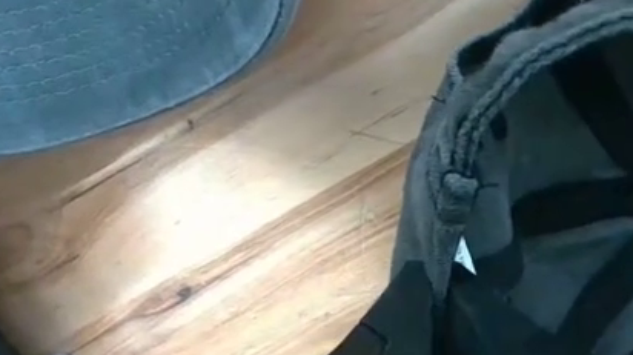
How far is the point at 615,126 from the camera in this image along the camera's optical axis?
0.156 metres

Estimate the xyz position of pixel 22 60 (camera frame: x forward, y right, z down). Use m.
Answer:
(0.156, -0.084, -0.033)

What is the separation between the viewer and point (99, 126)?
174 millimetres

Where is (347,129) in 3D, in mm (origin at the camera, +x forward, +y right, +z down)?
(176, 12, -17)

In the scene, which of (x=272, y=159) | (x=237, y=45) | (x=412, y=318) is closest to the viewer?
(x=412, y=318)

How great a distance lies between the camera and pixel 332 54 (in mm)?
171

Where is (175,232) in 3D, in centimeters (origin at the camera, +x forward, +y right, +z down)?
(18.8, -5.0, 2.0)

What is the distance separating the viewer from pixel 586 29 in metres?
0.084

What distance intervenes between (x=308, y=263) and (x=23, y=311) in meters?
0.108

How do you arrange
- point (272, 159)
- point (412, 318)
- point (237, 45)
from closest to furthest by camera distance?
point (412, 318) < point (237, 45) < point (272, 159)

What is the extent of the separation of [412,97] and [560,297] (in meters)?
0.088

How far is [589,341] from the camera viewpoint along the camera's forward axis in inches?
6.50

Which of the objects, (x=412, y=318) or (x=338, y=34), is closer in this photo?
(x=412, y=318)

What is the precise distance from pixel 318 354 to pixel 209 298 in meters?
0.047

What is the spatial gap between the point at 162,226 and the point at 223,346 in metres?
0.052

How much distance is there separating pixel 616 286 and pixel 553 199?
4.0 centimetres

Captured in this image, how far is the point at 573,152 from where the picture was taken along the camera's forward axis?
159 millimetres

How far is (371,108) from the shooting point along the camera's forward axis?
0.569 ft

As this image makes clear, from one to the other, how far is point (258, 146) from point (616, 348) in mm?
147

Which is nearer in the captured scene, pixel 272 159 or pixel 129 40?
pixel 129 40

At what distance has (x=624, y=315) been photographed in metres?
0.161

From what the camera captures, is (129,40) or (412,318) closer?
(412,318)

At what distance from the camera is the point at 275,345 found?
195mm
